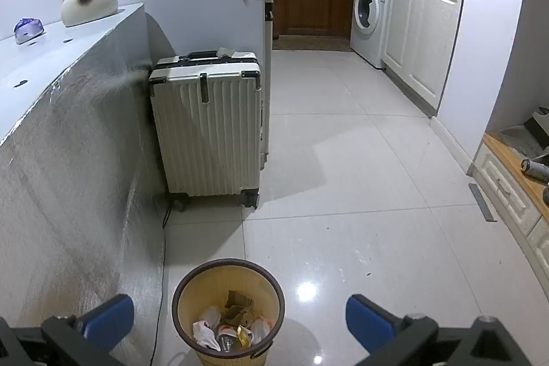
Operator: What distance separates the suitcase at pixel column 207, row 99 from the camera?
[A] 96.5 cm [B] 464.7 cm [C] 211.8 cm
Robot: [A] 96.5 cm
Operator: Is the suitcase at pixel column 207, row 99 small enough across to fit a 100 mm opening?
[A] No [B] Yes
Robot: [A] No
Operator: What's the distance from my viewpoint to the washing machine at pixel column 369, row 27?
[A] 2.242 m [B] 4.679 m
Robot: [A] 2.242 m
